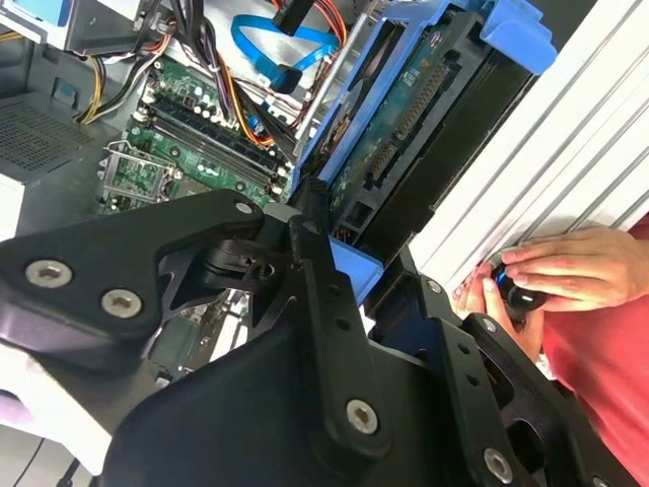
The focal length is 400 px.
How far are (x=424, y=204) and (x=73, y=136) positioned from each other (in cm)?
37.2

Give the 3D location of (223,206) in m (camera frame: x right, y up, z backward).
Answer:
(-0.026, 0.009, -0.107)

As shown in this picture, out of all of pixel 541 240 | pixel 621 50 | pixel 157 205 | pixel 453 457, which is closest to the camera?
pixel 453 457

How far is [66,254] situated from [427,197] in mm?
93

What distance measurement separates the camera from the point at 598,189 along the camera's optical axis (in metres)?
0.442

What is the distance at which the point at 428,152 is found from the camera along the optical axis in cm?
11.5

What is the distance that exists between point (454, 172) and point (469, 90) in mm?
23

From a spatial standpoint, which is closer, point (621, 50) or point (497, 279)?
point (621, 50)

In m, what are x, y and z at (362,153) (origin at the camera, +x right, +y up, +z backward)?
(0.014, 0.030, -0.137)

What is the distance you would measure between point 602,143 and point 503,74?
40.5 centimetres

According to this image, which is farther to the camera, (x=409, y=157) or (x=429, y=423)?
(x=409, y=157)

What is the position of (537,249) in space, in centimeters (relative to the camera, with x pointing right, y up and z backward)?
(23.9, -0.8, -44.3)

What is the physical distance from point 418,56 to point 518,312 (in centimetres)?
42.1

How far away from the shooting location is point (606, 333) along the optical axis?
1.872 feet

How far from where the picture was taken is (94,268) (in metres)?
0.069

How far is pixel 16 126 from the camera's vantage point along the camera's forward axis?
33.9 cm

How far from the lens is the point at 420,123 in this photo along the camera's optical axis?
114 millimetres

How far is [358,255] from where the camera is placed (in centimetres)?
12.2

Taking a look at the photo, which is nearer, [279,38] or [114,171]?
[279,38]

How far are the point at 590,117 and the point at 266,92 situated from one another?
327 mm

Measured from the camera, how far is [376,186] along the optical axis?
0.408 feet

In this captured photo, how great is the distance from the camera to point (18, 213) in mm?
300

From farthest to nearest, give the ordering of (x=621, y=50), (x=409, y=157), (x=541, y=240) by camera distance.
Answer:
(x=541, y=240) → (x=621, y=50) → (x=409, y=157)
